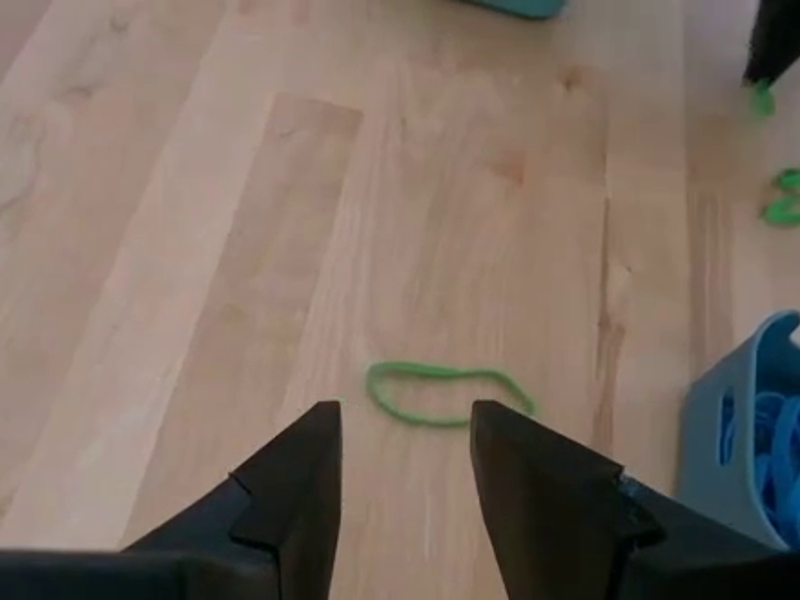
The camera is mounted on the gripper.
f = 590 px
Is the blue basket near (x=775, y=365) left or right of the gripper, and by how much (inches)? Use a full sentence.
The horizontal offset in the image from the tool tip to the blue basket near (x=775, y=365) is 6.9in to the right.

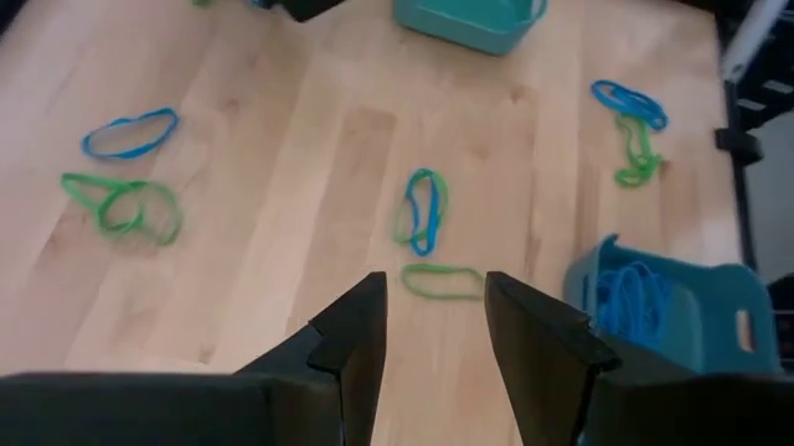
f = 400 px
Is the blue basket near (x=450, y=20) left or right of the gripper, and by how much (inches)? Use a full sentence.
The horizontal offset in the image from the tool tip to the blue basket near (x=450, y=20) is 1.5in to the right.

